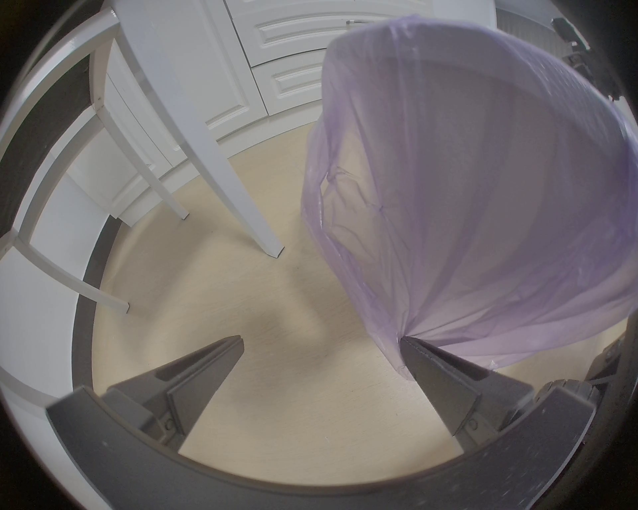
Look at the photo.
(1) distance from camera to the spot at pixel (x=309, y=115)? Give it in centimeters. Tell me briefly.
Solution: I'd say 54.9 centimetres.
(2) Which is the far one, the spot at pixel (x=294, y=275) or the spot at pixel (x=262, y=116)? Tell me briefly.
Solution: That's the spot at pixel (x=262, y=116).
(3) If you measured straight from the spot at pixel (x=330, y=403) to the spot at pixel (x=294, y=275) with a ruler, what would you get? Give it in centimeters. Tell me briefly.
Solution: They're about 18.6 centimetres apart.
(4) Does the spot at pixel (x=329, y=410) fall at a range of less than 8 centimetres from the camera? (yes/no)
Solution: no
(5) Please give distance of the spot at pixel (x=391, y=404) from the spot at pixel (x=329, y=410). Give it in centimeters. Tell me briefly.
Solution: Estimated: 7.5 centimetres.
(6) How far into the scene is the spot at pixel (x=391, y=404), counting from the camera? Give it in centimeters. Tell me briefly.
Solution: The depth is 15.6 centimetres.
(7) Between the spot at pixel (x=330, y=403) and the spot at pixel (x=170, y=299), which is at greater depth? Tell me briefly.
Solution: I'd go with the spot at pixel (x=170, y=299).
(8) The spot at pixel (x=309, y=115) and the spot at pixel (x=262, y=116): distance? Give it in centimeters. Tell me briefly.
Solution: That's roughly 18.2 centimetres.
